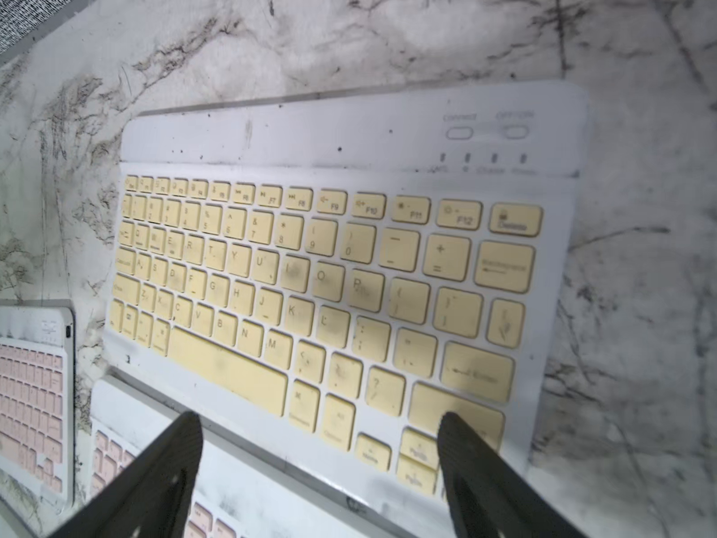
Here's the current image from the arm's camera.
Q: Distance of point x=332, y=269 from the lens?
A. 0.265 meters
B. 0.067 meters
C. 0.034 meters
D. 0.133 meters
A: D. 0.133 meters
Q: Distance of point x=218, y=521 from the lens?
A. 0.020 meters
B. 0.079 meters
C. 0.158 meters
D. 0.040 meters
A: C. 0.158 meters
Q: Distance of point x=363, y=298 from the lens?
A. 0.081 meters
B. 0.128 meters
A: B. 0.128 meters
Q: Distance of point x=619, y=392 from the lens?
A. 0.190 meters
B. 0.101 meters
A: B. 0.101 meters
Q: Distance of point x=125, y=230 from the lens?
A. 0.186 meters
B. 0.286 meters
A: A. 0.186 meters
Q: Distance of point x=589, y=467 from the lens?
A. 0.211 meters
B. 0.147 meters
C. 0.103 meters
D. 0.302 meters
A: C. 0.103 meters
